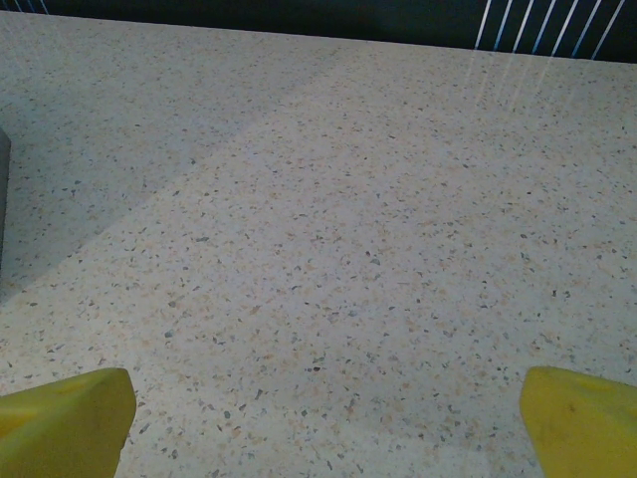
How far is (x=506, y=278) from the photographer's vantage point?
21.0cm

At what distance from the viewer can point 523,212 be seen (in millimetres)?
241

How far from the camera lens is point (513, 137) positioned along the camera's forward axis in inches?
11.41

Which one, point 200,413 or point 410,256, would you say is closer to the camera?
point 200,413

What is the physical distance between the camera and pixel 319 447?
0.518ft

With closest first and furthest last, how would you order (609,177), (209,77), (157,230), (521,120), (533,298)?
(533,298) → (157,230) → (609,177) → (521,120) → (209,77)

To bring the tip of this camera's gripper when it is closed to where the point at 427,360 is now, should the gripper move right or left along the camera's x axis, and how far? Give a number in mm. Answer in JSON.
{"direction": "right", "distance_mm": 49}

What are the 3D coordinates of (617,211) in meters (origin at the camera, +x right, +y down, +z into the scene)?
(0.186, -0.020, 0.241)

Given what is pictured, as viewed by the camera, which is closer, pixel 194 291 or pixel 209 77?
pixel 194 291

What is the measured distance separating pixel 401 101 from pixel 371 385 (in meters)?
0.240

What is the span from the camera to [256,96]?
0.330 m

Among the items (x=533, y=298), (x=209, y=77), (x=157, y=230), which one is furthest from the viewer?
(x=209, y=77)

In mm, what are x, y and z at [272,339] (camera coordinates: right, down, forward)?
(-23, 46, 188)

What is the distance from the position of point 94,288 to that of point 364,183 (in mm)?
172

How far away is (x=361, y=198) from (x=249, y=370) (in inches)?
5.01

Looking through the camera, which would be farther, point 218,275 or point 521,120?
point 521,120

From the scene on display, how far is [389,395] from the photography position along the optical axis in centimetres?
17.1

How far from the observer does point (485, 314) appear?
0.196m

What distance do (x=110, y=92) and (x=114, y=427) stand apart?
335 mm

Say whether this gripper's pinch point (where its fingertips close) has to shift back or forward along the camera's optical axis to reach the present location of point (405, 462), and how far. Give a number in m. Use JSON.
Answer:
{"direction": "forward", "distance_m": 0.061}

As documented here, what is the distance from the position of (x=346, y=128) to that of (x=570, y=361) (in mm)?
209

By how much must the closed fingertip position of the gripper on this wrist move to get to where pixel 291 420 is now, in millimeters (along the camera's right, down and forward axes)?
(-14, 41, 72)

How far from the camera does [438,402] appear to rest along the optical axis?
6.64 inches

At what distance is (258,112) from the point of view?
1.031 feet

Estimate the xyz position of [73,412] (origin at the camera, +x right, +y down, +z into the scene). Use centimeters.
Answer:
(-4.7, 3.2, 7.4)

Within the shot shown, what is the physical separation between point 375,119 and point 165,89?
186 mm

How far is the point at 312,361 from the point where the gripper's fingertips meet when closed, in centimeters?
9.1
